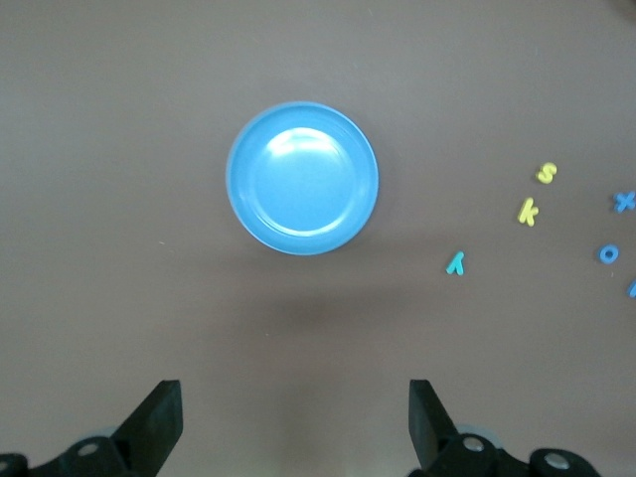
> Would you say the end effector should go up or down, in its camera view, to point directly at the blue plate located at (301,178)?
up
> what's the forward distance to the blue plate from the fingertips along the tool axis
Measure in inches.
14.5 inches
